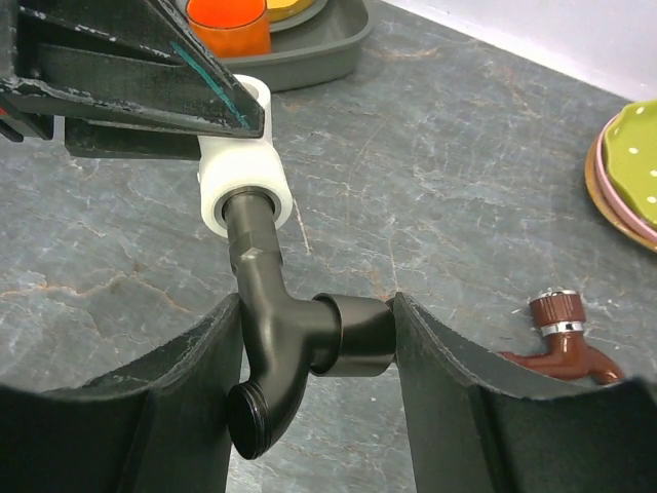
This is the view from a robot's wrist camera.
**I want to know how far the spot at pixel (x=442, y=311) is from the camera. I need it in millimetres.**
346

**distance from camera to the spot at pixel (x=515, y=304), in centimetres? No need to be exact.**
35

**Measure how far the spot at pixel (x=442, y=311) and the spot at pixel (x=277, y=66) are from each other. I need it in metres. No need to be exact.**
0.31

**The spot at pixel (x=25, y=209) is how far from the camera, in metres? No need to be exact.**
0.40

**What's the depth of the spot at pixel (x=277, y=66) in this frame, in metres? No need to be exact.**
0.44

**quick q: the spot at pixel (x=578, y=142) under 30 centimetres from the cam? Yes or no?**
No

